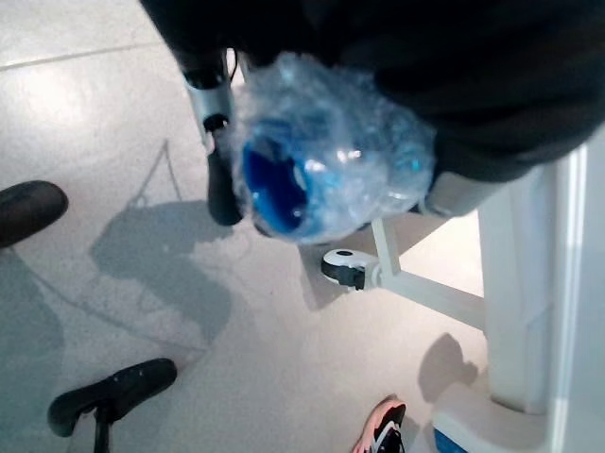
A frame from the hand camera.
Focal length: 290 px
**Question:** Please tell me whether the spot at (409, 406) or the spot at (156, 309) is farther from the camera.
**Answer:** spot at (409, 406)

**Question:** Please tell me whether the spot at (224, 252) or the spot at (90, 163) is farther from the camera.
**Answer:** spot at (224, 252)

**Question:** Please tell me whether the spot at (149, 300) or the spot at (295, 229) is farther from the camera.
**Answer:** spot at (149, 300)

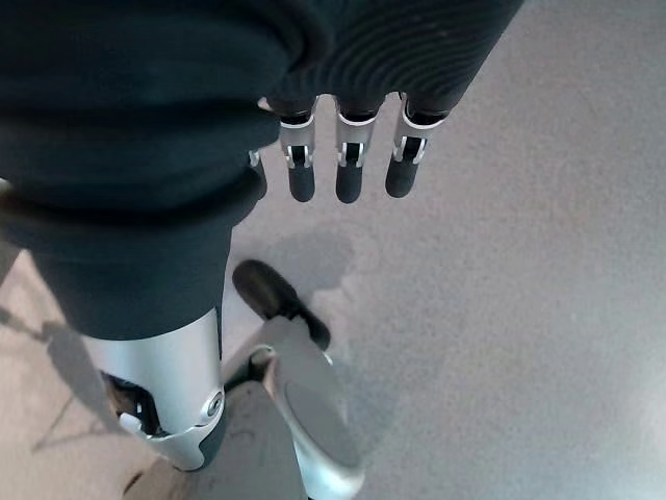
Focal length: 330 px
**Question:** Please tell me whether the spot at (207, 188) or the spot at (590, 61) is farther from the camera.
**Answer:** spot at (590, 61)

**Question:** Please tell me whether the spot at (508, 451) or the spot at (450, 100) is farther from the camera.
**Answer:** spot at (508, 451)

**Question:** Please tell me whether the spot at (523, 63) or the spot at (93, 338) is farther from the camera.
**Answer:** spot at (523, 63)

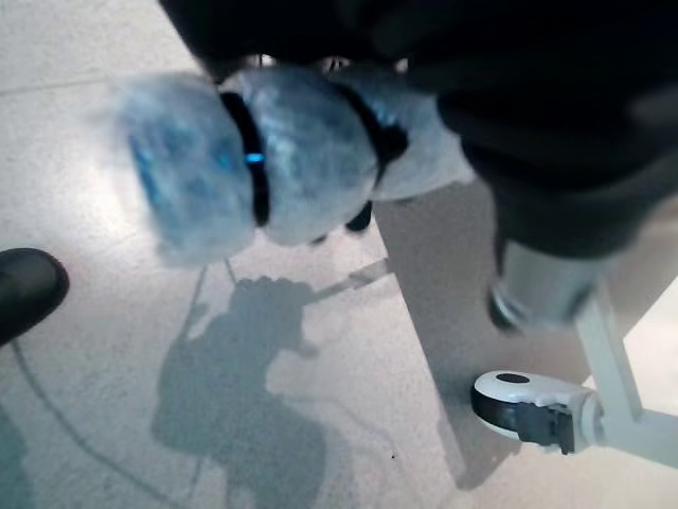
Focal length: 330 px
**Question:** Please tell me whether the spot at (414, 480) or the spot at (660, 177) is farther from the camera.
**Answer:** spot at (414, 480)

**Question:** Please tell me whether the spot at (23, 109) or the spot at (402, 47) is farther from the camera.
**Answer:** spot at (23, 109)

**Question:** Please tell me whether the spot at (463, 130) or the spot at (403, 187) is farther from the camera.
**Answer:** spot at (403, 187)

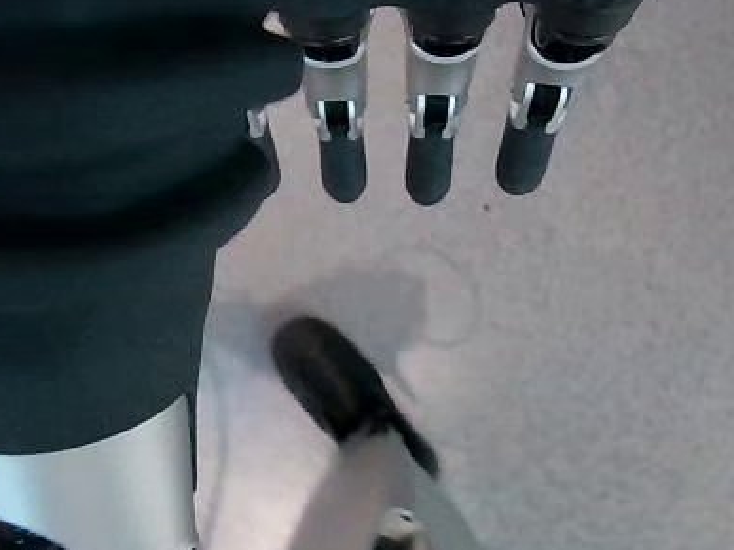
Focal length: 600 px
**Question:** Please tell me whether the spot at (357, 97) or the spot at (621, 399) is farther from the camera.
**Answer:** spot at (621, 399)

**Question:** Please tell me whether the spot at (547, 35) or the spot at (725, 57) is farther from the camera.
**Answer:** spot at (725, 57)

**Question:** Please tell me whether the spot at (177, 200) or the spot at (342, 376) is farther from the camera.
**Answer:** spot at (342, 376)

